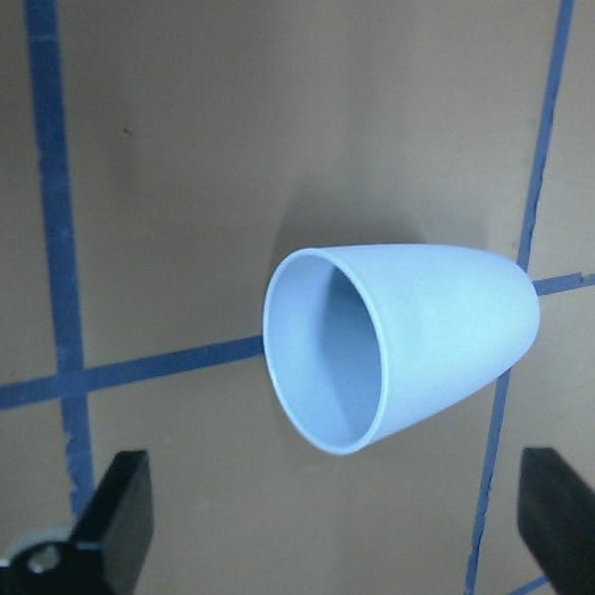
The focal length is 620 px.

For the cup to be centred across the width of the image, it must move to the left.
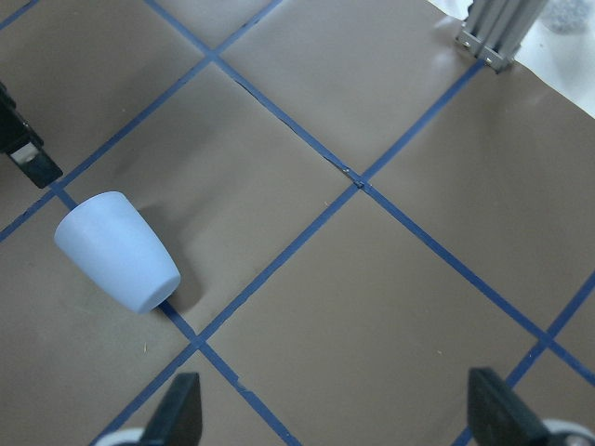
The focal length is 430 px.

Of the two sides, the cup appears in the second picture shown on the left.
